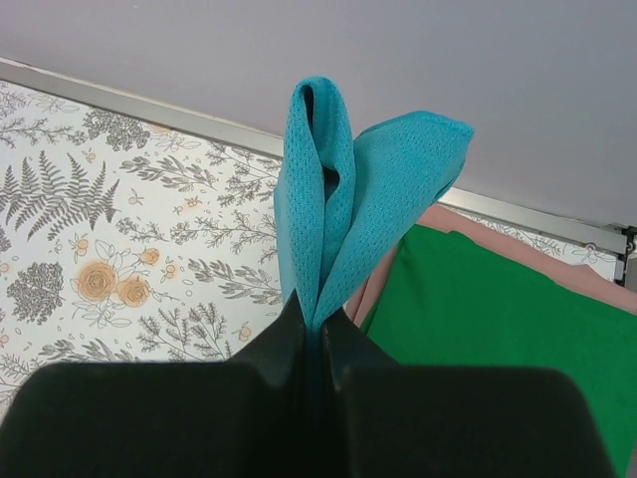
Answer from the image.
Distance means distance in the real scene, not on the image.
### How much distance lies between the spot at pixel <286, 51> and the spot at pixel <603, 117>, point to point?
approximately 233 mm

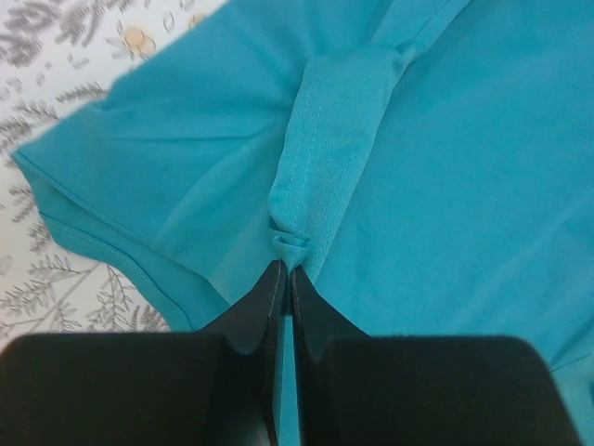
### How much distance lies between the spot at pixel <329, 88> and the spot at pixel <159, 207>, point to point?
approximately 110 mm

